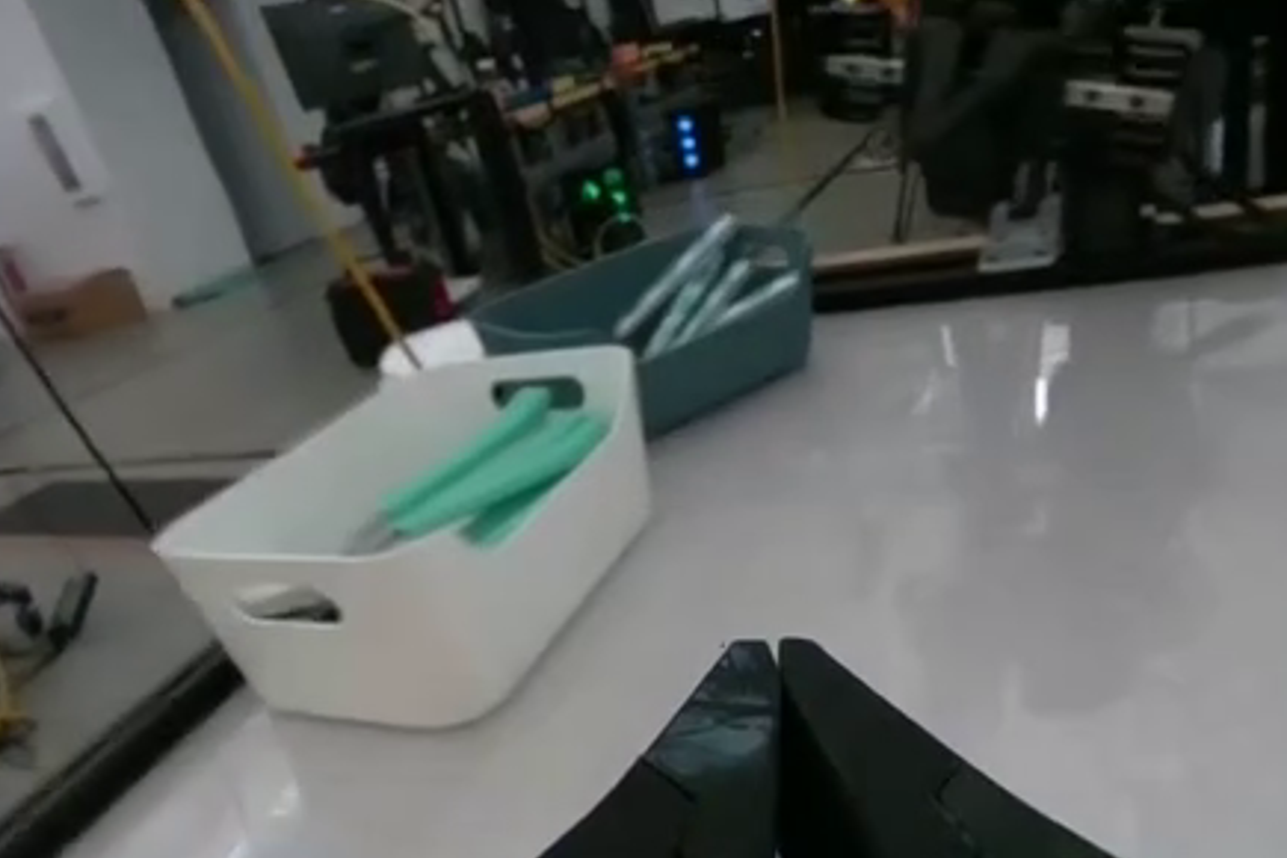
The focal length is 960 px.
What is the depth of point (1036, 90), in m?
0.435
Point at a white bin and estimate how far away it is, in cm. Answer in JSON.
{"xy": [457, 607], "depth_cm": 34.4}
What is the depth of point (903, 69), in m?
0.461
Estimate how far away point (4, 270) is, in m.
4.680
